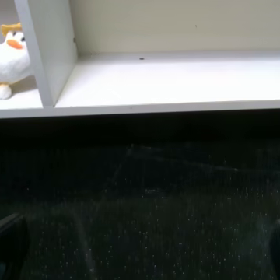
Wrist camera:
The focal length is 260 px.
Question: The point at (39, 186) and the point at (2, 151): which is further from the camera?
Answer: Comparing the point at (39, 186) with the point at (2, 151), the object at greater depth is the point at (2, 151).

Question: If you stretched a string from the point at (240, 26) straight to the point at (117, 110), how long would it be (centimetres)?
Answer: Between the point at (240, 26) and the point at (117, 110), the distance is 28.1 centimeters.

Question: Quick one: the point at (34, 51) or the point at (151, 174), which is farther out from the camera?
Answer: Between the point at (34, 51) and the point at (151, 174), the one that lies farther from the camera is the point at (151, 174).

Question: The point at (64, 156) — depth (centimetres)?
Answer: From where the picture was taken, the point at (64, 156) is about 37.1 centimeters away.

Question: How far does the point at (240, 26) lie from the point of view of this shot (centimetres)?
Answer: The camera sees the point at (240, 26) at a depth of 42.7 centimeters.

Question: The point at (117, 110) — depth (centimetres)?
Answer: The range from the camera to the point at (117, 110) is 30.3 centimeters.

